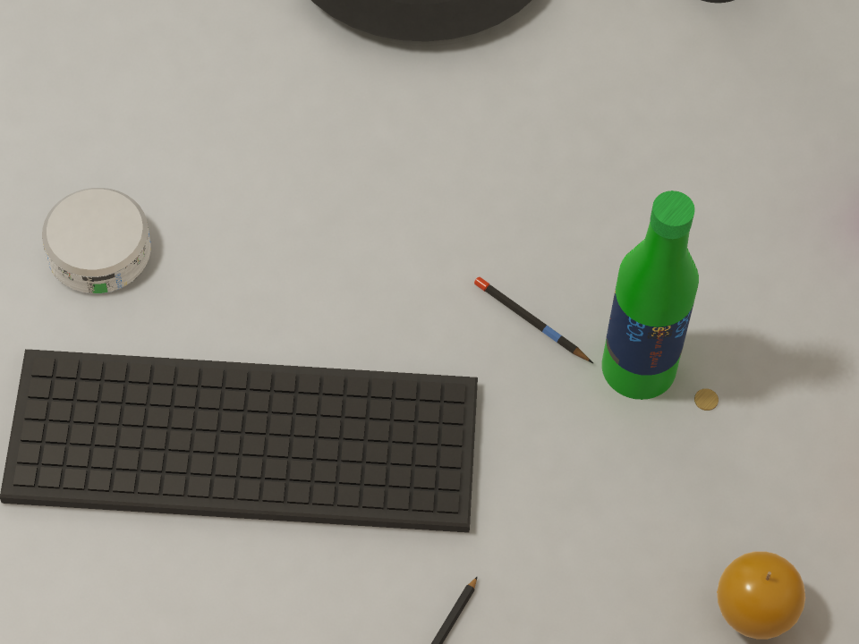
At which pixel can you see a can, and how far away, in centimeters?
[97, 241], 177.5 centimeters

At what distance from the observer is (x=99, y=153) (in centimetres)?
185.9

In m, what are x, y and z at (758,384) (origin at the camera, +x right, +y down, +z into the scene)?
(0.262, 0.049, 1.764)

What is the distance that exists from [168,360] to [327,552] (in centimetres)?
20.4

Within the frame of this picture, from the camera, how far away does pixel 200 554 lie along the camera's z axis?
1.678m

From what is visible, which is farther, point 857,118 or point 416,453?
point 857,118

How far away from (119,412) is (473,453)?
0.276 meters

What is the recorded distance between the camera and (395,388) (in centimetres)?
173.8

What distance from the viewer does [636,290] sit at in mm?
1631

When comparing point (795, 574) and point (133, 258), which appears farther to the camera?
point (133, 258)

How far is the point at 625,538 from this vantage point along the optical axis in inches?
66.65

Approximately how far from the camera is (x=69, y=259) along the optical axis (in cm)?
176.5

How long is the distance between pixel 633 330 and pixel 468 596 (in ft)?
0.771

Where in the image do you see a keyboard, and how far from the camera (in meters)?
(242, 441), 1.711 meters

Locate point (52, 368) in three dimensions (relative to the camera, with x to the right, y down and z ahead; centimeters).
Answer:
(-29.5, 3.6, 173.6)

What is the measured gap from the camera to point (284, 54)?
6.286 feet

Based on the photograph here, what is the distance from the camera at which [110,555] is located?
167.5 centimetres

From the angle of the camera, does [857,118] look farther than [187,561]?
Yes

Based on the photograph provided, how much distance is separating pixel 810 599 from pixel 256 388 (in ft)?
1.492
